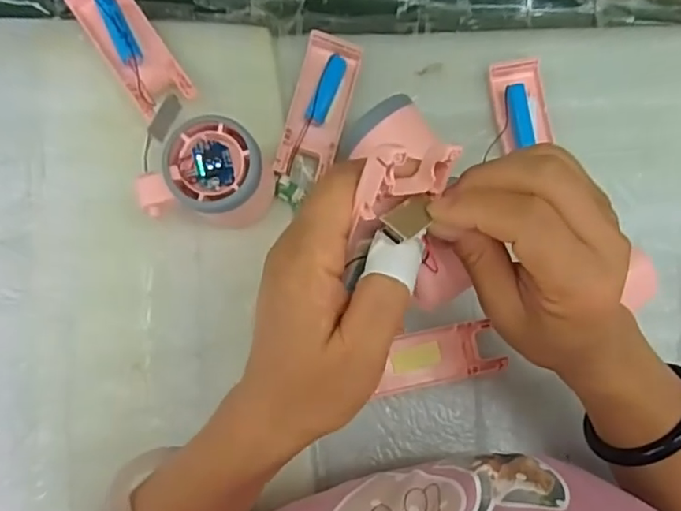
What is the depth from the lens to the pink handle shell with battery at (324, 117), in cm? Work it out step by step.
Edges: (326, 33), (286, 176)
Real size across the line of sight ≈ 10.4 cm
Size in pixels = √((326 - 286)² + (176 - 33)²) = 148 px
Focal length ≈ 570 px
Depth = focal length × real size / size in pixels = 570 × 10.4 / 148 = 40.1 cm
